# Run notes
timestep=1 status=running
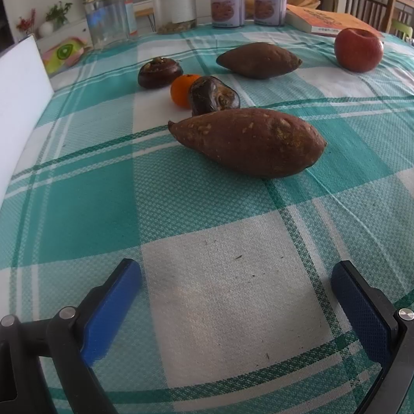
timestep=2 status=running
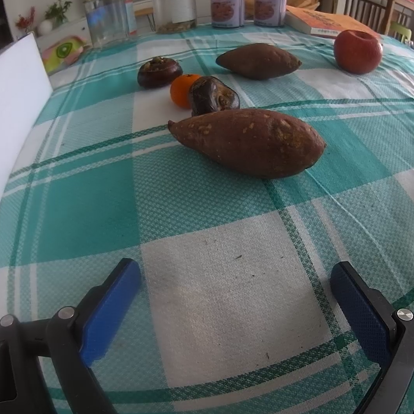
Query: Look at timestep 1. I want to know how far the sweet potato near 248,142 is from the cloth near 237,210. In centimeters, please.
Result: roughly 3.8 cm
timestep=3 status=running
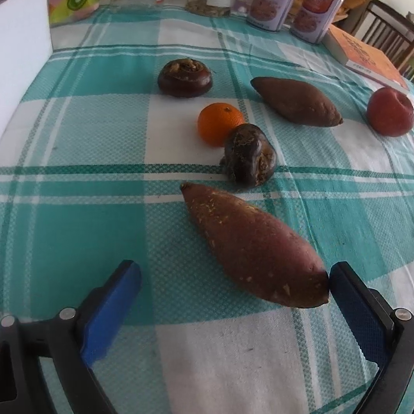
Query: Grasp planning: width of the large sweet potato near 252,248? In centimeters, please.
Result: roughly 3.7 cm
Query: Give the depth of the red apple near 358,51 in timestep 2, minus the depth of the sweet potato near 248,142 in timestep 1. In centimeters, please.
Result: 10.5 cm
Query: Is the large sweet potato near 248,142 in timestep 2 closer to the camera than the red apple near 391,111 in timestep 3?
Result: yes
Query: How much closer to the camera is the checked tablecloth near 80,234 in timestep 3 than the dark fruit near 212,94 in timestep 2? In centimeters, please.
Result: 4.1 cm
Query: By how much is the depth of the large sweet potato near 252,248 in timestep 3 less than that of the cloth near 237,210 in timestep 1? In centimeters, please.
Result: 2.4 cm
